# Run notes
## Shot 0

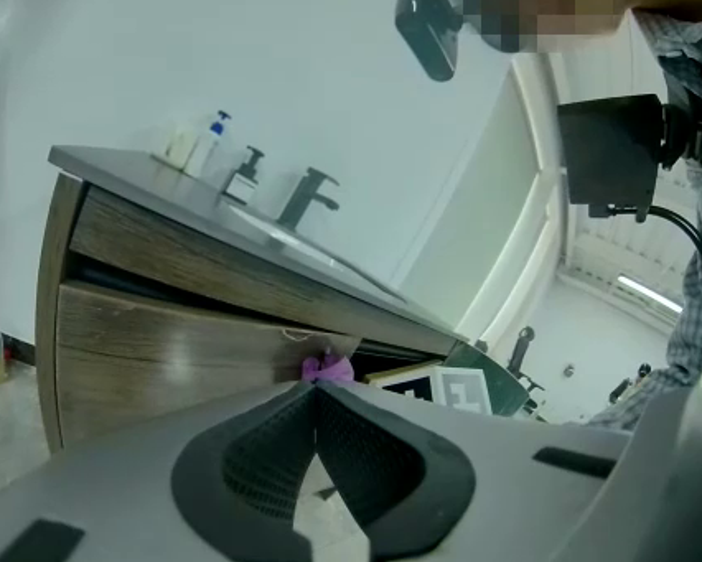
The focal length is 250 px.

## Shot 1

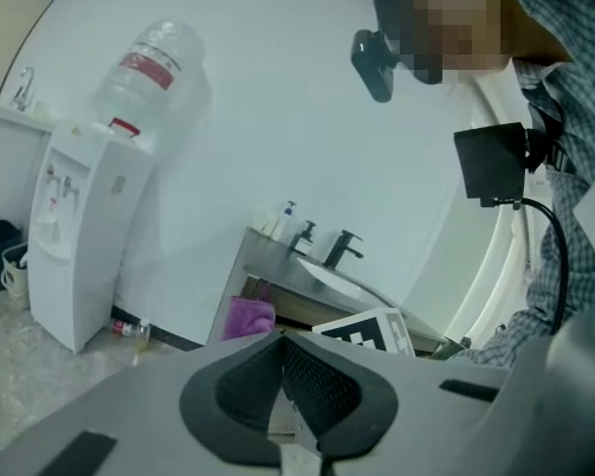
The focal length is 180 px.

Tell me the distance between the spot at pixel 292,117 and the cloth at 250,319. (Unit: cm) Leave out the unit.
78.7

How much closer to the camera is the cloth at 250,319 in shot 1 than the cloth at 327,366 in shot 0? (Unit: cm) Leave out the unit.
11.1

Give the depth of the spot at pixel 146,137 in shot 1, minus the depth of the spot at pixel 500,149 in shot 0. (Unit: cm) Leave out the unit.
-99.3

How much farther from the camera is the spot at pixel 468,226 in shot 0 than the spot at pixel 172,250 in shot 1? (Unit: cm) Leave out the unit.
92.8

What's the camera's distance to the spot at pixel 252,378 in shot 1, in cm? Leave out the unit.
7.2

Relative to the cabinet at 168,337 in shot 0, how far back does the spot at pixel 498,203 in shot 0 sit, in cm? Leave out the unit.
157.3

